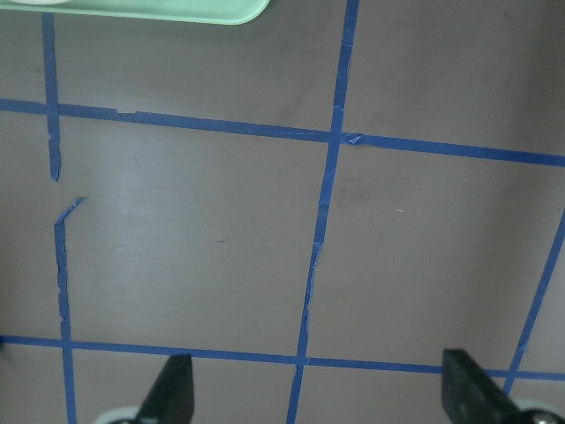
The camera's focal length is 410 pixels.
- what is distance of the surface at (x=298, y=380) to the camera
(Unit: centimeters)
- about 45 cm
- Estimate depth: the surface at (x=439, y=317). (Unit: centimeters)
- about 43 cm
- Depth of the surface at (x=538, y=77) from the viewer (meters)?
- about 0.35 m
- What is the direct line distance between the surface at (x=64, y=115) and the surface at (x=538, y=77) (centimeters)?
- about 41 cm
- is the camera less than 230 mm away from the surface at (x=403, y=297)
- no
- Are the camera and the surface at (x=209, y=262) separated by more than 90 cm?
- no
